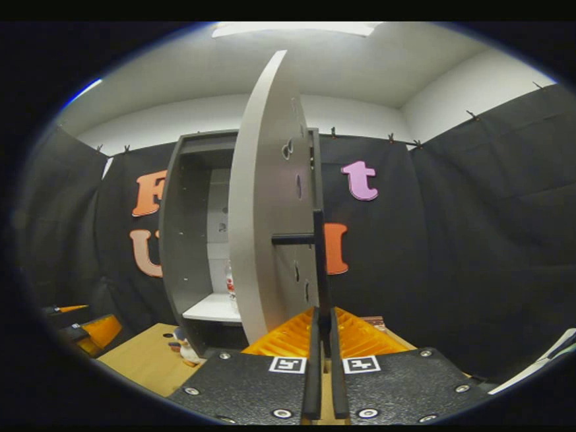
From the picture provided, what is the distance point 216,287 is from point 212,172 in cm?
19.7

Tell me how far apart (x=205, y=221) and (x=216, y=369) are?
270 millimetres

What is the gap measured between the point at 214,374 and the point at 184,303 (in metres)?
0.20

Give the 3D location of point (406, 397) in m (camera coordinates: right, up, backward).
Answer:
(0.032, -0.058, -0.033)

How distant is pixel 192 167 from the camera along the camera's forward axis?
0.830 feet

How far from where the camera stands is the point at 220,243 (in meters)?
0.31

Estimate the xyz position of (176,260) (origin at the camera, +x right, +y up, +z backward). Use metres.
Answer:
(-0.125, -0.051, -0.213)

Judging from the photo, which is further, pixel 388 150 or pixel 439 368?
pixel 388 150

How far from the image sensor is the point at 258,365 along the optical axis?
0.06 m

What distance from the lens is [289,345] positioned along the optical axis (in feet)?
0.27

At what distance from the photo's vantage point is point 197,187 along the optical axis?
0.27 m

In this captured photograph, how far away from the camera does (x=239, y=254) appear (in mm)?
97

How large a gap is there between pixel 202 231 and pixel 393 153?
1.507ft

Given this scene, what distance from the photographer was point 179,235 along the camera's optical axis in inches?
8.79

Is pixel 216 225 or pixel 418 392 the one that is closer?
pixel 418 392

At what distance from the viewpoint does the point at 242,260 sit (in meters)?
0.10

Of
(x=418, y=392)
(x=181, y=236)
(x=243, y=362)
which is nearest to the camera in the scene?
(x=418, y=392)
